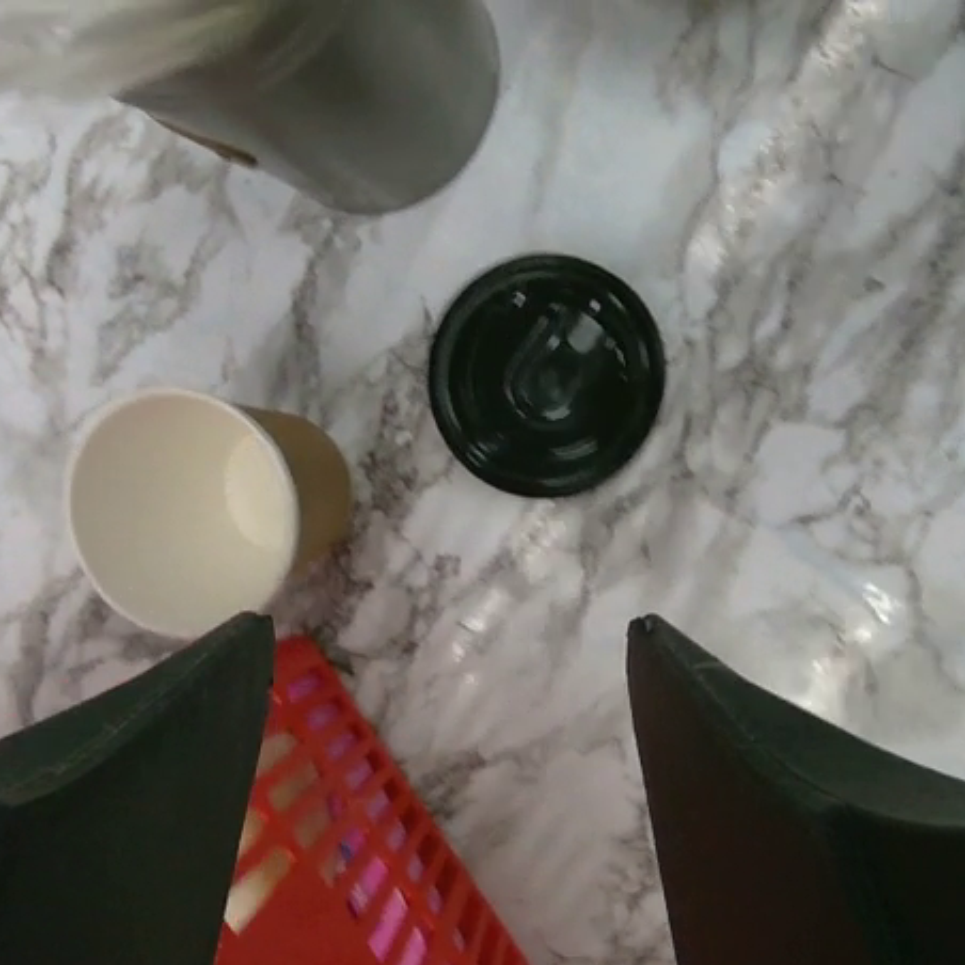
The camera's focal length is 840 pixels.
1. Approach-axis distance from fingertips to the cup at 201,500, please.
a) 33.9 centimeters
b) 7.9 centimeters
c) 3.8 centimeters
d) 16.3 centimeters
d)
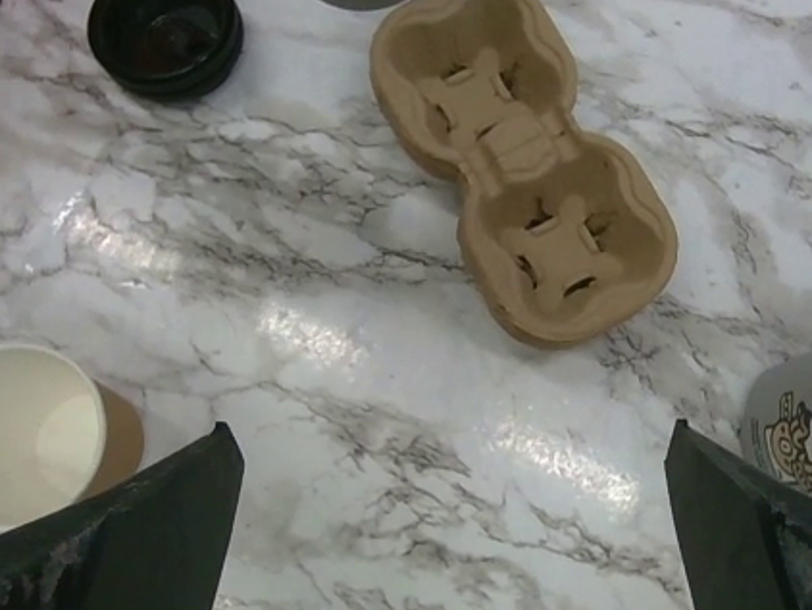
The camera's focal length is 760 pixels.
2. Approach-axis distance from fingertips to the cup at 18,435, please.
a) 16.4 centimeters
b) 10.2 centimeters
a)
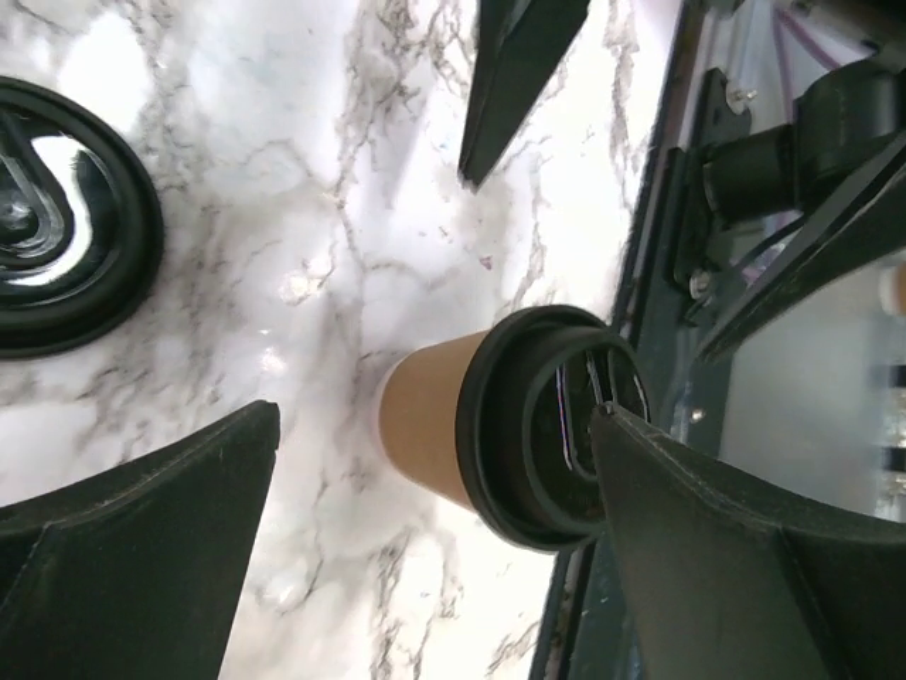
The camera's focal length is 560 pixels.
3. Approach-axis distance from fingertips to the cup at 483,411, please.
1.8 centimeters
